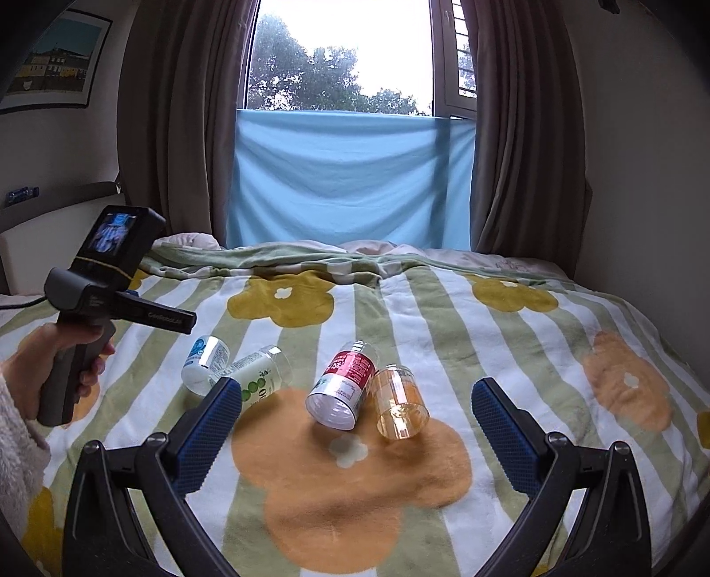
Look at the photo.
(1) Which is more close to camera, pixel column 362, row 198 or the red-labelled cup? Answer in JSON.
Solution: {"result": "red-labelled cup"}
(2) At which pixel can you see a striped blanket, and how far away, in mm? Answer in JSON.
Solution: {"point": [443, 310], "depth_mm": 544}
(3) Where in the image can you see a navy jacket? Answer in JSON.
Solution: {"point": null}
